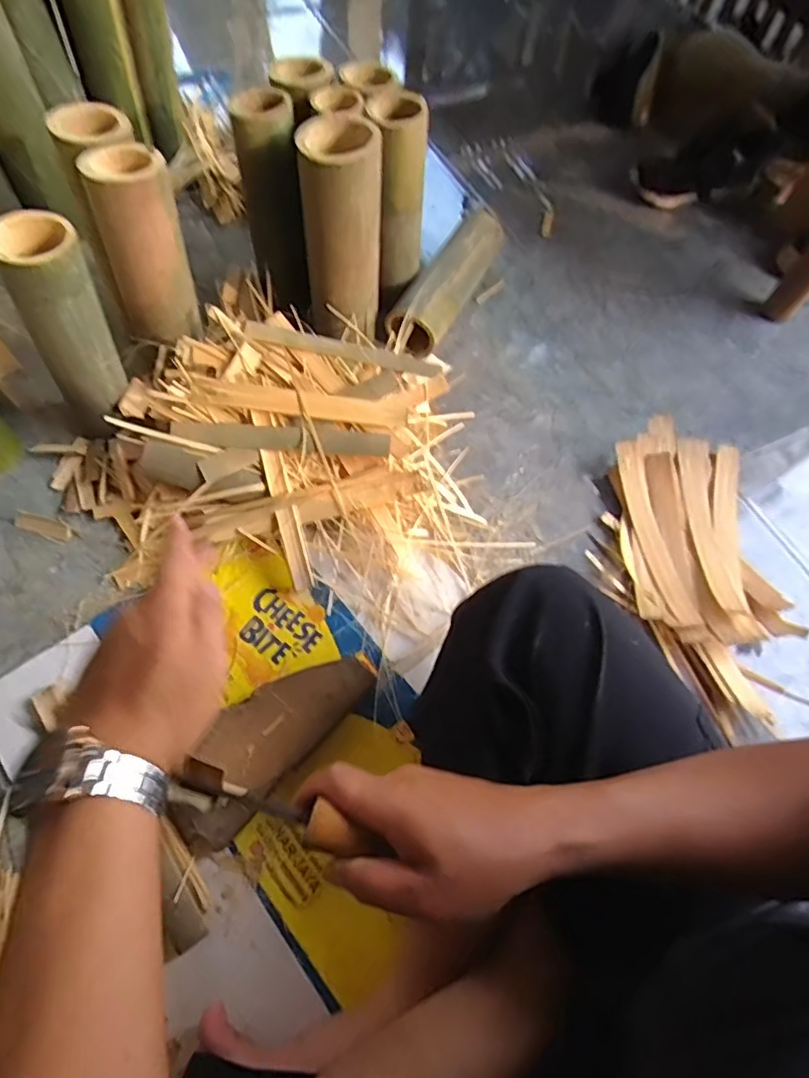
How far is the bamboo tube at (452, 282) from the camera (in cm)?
90.9
